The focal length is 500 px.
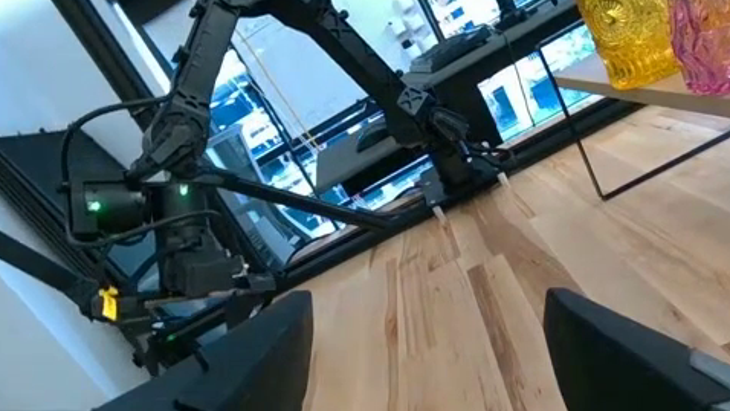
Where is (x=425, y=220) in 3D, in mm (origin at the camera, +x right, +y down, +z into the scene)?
(94, 24, 763)

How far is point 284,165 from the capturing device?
3.645 metres

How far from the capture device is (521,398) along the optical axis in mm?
336

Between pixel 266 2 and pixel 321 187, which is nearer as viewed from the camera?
pixel 266 2

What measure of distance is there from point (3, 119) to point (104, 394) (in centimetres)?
182.8

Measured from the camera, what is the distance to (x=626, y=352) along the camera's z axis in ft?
0.239

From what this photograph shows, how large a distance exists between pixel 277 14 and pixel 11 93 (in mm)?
3521

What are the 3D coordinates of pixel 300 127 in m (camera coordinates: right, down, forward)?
(-0.455, -0.550, 3.567)

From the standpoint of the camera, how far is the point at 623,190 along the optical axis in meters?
0.522

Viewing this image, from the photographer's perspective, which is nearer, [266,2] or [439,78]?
[266,2]

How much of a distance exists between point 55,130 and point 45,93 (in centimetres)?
26.6

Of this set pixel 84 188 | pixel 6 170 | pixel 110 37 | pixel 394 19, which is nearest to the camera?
pixel 84 188

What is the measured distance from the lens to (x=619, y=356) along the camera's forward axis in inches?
2.94

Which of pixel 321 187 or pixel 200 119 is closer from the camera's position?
pixel 200 119

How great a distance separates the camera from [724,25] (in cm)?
22.9

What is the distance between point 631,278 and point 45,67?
13.284 ft

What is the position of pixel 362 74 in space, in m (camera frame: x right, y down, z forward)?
(-0.002, -0.178, 0.682)

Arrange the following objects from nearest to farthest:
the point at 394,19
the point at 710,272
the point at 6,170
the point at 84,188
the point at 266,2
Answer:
the point at 710,272, the point at 84,188, the point at 266,2, the point at 6,170, the point at 394,19

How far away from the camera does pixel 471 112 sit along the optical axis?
44.76 inches

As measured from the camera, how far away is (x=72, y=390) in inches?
110.24

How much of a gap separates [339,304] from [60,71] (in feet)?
12.004

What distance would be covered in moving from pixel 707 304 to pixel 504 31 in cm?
96.8

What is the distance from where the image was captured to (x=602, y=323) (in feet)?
0.274
